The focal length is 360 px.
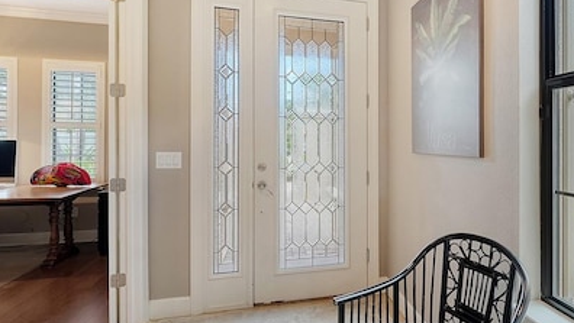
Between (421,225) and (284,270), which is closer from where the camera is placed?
(421,225)

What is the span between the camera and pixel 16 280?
150 inches

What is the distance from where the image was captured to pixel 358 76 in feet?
9.26

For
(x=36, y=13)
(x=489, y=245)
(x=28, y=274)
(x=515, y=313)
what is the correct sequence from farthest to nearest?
1. (x=36, y=13)
2. (x=28, y=274)
3. (x=489, y=245)
4. (x=515, y=313)

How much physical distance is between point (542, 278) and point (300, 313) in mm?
1740

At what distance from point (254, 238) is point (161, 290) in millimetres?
695

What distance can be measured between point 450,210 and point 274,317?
1470 millimetres

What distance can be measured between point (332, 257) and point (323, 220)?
302mm

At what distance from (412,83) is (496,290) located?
4.73 ft

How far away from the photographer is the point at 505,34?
1.37m

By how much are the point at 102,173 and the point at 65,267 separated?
1.35 metres

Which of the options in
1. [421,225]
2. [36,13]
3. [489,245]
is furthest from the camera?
[36,13]

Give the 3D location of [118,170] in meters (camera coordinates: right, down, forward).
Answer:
(-1.05, 0.05, 2.64)

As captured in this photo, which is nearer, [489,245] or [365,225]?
[489,245]

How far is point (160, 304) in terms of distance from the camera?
276 cm

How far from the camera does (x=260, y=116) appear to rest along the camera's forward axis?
279 cm

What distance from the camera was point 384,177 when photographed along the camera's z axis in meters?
2.88

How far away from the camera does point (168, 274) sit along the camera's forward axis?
2.77 meters

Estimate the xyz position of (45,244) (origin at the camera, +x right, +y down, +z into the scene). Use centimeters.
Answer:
(-280, 98, 508)

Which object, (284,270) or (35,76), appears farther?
(35,76)

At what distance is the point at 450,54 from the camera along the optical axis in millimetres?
1786

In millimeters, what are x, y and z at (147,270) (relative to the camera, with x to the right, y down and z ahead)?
(-900, 733, 2727)

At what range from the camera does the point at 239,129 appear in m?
2.80
